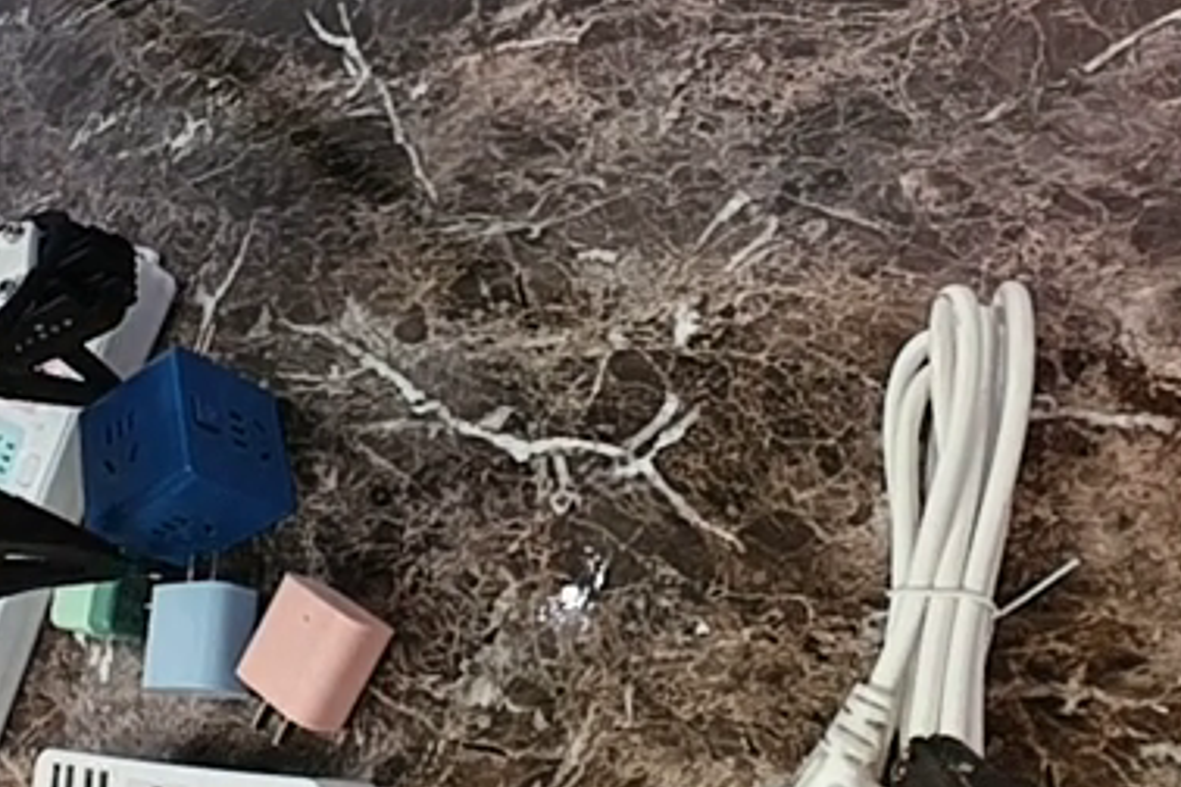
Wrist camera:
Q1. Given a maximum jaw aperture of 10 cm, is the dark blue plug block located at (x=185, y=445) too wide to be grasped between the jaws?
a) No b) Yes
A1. a)

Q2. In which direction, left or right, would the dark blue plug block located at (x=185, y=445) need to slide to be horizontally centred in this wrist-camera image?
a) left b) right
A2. b)

